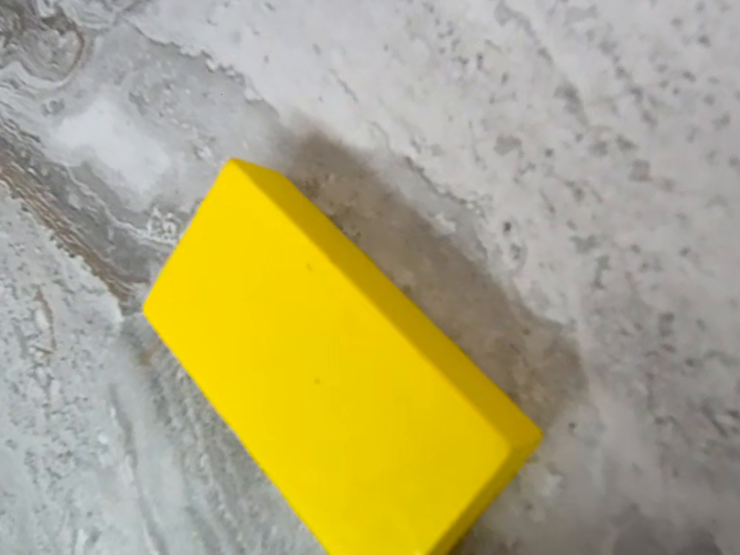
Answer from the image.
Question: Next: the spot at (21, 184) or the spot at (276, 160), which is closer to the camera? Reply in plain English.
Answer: Looks like the spot at (276, 160).

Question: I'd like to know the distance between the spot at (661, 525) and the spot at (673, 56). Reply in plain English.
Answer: I'd say 0.057 m.

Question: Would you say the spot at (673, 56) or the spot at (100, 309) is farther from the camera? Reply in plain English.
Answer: The more distant is the spot at (100, 309).

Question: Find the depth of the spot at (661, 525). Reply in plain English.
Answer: Looks like 0.090 m.

